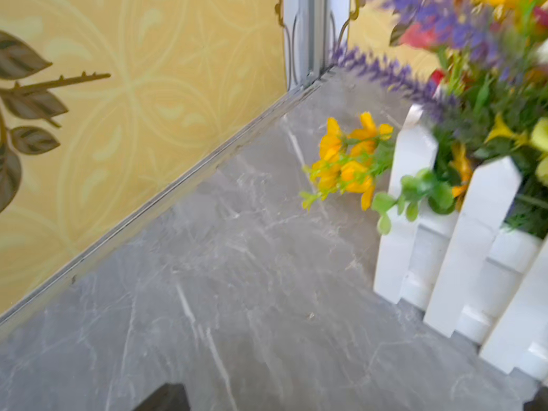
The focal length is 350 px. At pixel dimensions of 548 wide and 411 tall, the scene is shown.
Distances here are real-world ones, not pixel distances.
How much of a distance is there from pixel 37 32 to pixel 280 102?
30.1 cm

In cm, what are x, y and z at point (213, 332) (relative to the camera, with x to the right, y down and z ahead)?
(-3.3, 7.0, 22.0)

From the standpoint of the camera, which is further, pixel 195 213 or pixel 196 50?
pixel 196 50

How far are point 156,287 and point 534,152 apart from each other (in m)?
0.227

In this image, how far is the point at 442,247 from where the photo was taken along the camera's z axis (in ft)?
0.566

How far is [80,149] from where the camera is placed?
0.311 m

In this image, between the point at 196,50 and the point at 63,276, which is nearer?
the point at 63,276

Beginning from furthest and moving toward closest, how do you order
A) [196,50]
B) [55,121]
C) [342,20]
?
[342,20]
[196,50]
[55,121]

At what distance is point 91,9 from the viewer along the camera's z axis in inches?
11.29

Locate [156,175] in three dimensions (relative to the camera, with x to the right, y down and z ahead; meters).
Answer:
(-0.111, -0.028, 0.382)

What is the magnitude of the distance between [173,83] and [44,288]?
0.631ft

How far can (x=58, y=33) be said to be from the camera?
0.901 feet

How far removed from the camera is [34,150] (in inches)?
11.25

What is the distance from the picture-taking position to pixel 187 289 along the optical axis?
244 mm

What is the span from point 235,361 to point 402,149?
14.1cm

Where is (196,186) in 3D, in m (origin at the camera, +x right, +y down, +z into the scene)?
(-0.062, -0.016, 0.324)

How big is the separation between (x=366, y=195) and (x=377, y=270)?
0.049 m

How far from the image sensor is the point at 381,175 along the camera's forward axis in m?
0.206

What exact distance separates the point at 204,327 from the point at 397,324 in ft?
0.382

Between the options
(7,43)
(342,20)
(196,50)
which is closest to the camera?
(7,43)

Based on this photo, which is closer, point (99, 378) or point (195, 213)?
point (99, 378)

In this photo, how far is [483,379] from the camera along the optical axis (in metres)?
0.178

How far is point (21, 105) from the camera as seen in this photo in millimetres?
271
